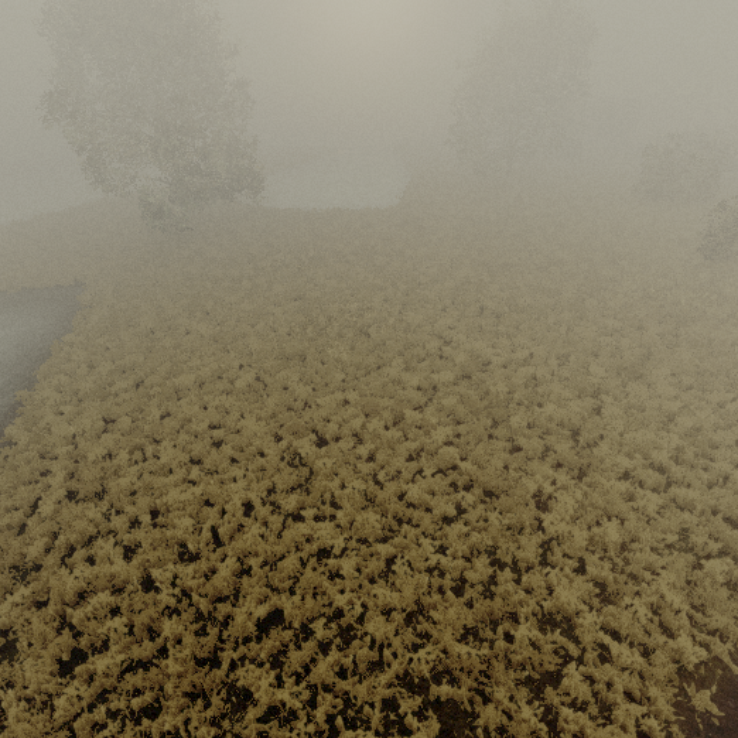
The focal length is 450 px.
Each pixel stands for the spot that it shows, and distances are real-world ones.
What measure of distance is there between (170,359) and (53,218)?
33748 mm

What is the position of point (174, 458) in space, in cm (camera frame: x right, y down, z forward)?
(-596, 272, 1353)

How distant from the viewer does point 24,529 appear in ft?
38.4

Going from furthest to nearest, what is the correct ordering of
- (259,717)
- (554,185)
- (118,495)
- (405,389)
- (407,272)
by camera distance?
(554,185) → (407,272) → (405,389) → (118,495) → (259,717)

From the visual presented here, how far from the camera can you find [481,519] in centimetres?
1151

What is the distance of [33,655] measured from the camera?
352 inches

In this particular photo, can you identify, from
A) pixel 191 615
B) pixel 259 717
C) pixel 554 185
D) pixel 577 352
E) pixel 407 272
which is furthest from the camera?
pixel 554 185

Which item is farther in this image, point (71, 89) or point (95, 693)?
point (71, 89)

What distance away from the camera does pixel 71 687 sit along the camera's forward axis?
842 centimetres

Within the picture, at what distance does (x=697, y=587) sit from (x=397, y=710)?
679 cm

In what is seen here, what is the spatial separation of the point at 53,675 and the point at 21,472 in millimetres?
6384

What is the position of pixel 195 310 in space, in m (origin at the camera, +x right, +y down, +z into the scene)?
(-8.91, -3.03, 22.49)

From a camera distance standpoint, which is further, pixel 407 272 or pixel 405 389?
pixel 407 272

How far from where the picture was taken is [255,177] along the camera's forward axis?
3407 cm

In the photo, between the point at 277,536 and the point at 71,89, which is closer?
the point at 277,536

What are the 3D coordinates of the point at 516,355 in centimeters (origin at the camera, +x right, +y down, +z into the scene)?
(543, -54, 1724)

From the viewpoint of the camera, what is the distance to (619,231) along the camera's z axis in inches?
1169

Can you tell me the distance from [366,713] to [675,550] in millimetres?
7771

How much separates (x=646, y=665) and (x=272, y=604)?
7152 millimetres

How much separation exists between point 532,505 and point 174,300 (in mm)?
20154

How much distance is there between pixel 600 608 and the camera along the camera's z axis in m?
9.91

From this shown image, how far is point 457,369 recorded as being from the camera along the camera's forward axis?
661 inches
